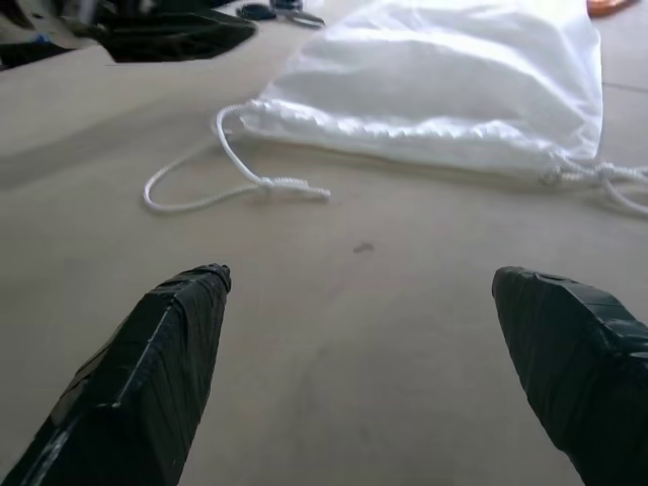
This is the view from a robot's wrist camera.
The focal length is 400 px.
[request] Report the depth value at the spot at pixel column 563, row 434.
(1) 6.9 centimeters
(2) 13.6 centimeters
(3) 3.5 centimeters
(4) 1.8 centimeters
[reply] (1)
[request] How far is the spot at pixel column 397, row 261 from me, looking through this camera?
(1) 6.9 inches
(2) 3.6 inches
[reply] (1)
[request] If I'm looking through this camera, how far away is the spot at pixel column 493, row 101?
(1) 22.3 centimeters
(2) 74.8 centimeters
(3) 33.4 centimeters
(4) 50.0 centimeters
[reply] (1)
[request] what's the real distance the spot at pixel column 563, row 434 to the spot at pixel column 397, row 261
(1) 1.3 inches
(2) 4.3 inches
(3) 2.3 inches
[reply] (2)
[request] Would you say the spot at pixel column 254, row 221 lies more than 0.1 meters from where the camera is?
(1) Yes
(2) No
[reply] (1)
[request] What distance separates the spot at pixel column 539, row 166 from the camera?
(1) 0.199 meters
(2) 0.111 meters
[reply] (1)
